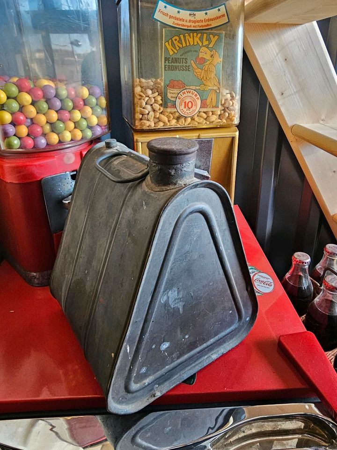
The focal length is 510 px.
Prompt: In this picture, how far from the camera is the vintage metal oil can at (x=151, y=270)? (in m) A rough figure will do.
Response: 0.63 meters

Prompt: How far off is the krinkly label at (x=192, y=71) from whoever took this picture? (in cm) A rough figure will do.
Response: 87 centimeters

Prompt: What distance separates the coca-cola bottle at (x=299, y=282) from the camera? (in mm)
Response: 960 millimeters

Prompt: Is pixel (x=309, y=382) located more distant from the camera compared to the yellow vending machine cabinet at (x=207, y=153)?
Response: No

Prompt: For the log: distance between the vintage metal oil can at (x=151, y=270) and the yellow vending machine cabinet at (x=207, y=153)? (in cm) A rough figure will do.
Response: 37 centimeters

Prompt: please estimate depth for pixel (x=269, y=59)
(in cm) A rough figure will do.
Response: 99 centimeters

